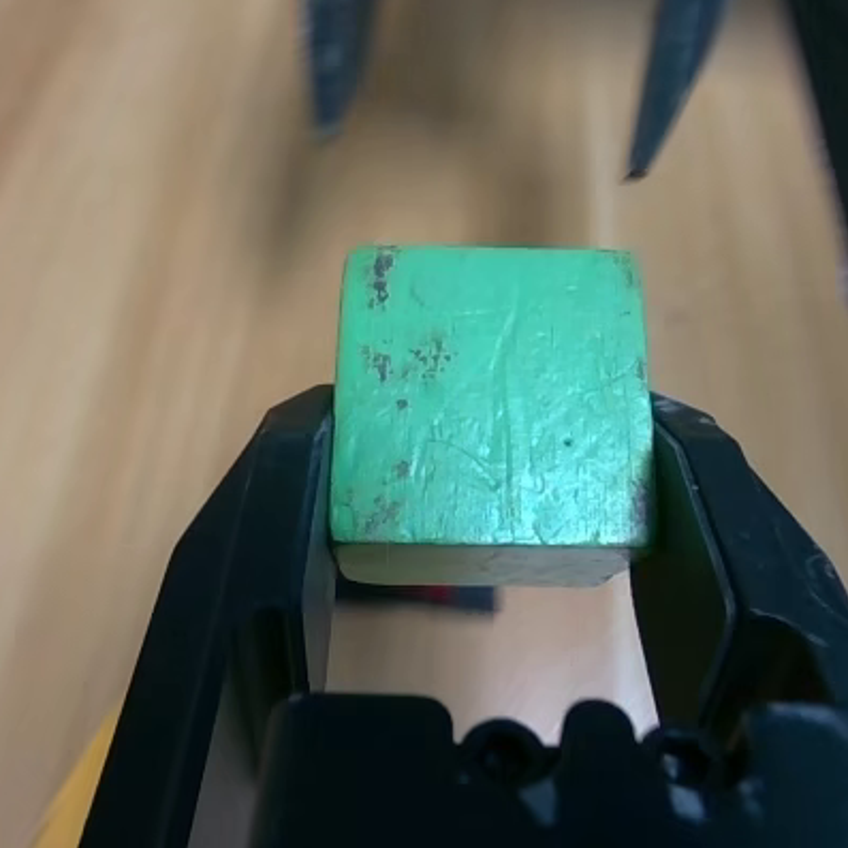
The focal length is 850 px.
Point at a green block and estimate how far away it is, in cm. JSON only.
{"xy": [494, 415], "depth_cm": 10.3}
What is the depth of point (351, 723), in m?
0.061
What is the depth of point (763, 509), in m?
0.089
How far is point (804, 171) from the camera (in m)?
0.321
